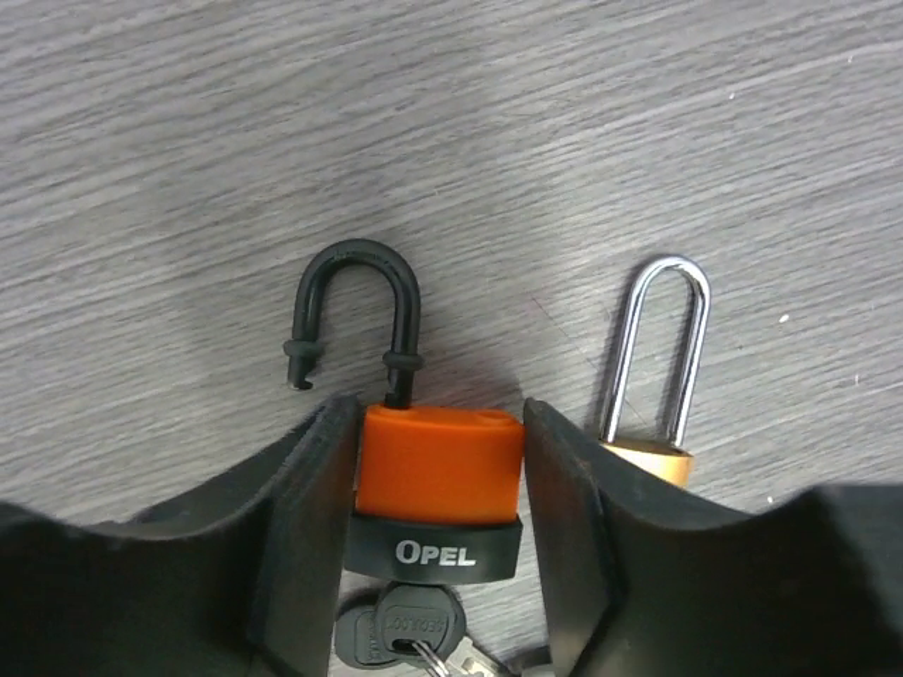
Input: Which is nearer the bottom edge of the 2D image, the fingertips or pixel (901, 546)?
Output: Pixel (901, 546).
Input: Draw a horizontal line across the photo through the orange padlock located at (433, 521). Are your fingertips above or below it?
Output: Above.
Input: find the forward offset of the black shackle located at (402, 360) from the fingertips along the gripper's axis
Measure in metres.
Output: Around 0.007 metres.
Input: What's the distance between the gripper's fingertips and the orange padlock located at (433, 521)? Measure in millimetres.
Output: Around 30 millimetres.
